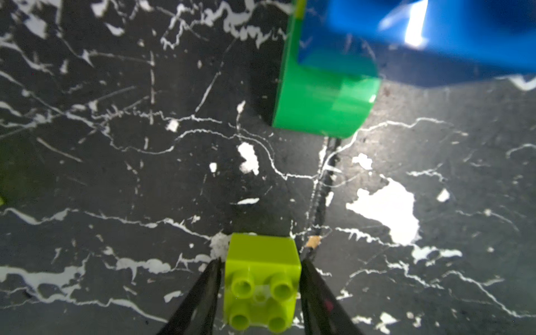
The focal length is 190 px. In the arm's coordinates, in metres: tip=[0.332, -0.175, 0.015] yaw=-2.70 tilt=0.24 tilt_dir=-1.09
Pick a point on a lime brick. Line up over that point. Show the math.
Lime brick: pixel (262, 278)
Spot straight below the gripper: (261, 270)
Offset right in the image: about 0.001 m
Offset up in the image: about 0.009 m (measured parallel to the ground, though from here the point appears below the landing spot)
Image right, in the arm's axes = (cos(yaw), sin(yaw)) = (cos(-2.70), sin(-2.70)) = (-0.904, -0.427)
Image up, in the arm's axes = (-sin(yaw), cos(yaw)) = (0.427, -0.904)
Move = offset right * image right + offset up * image up = 0.001 * (-0.904, -0.427) + 0.009 * (0.427, -0.904) = (0.003, -0.009) m
Target = tip + move = (0.332, -0.175) + (0.003, -0.009) = (0.335, -0.184) m
Distance to move = sqrt(0.003^2 + (-0.009)^2) = 0.009 m
Lined up before moving (within 0.02 m)? 0.009 < 0.02, so yes
